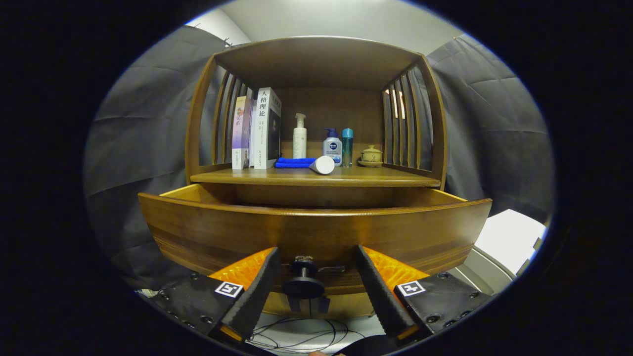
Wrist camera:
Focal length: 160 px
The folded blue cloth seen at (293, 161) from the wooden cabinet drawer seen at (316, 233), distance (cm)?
34
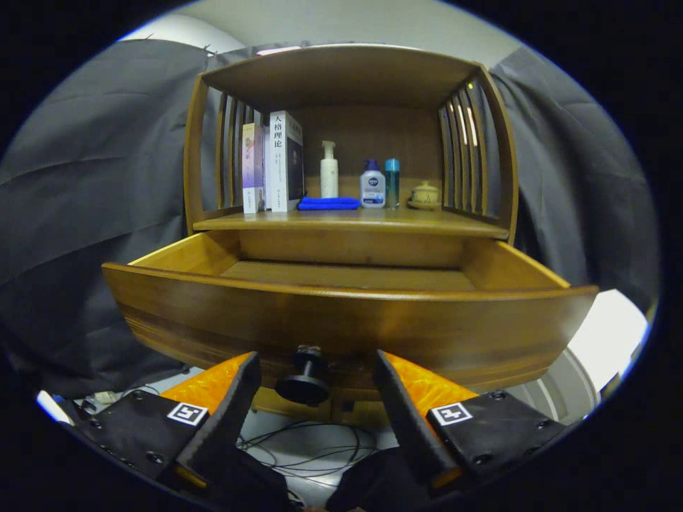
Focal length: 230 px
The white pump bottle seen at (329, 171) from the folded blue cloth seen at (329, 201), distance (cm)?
10
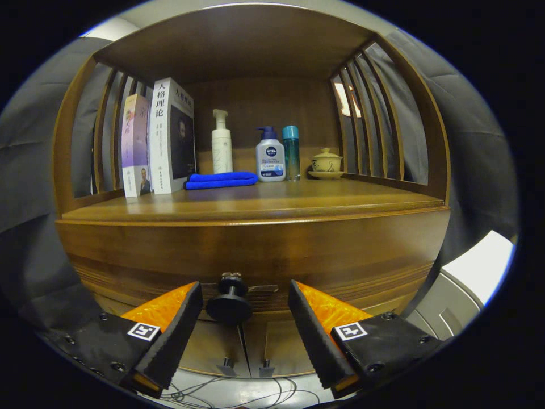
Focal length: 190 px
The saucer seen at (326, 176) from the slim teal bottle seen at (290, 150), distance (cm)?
10
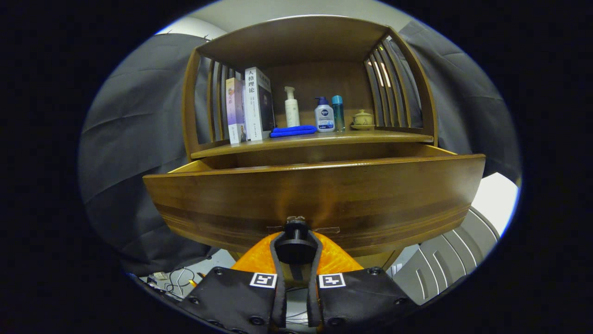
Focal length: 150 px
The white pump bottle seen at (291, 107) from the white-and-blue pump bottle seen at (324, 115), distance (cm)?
11
